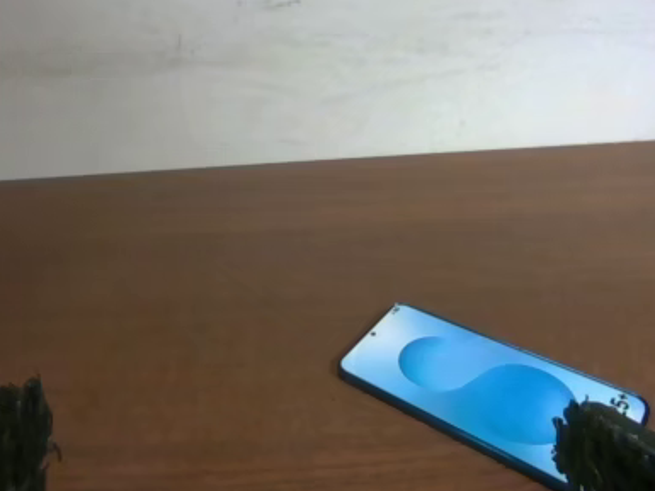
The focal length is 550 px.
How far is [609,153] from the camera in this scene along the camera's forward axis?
2.045 feet

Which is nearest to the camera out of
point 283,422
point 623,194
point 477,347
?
point 283,422

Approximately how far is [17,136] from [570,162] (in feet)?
2.033

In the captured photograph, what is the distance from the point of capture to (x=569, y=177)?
1.889 feet

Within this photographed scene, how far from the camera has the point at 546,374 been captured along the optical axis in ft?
1.080

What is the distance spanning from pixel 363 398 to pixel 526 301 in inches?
5.89

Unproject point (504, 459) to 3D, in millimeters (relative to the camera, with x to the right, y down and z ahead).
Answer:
(90, 110, 286)

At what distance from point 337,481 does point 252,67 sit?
428 millimetres

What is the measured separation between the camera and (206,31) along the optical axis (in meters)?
0.552

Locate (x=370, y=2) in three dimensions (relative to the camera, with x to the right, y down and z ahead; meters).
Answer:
(0.042, -0.239, 0.537)

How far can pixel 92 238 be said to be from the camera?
54.4cm

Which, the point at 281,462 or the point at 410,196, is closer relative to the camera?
the point at 281,462

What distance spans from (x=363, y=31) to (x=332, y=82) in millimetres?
60

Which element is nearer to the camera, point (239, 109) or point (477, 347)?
point (477, 347)

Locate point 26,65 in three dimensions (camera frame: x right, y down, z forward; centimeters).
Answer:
(-32.0, -19.2, 57.2)

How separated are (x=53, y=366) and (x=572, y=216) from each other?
447 millimetres

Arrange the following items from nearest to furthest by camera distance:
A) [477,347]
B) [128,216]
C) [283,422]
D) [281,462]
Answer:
[281,462], [283,422], [477,347], [128,216]

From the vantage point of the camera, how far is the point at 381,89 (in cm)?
58.1

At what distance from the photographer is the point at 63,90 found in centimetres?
58.5

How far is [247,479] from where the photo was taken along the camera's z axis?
29.0cm

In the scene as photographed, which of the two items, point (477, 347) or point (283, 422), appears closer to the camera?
point (283, 422)

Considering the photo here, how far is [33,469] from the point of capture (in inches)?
3.67

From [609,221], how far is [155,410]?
1.334 ft
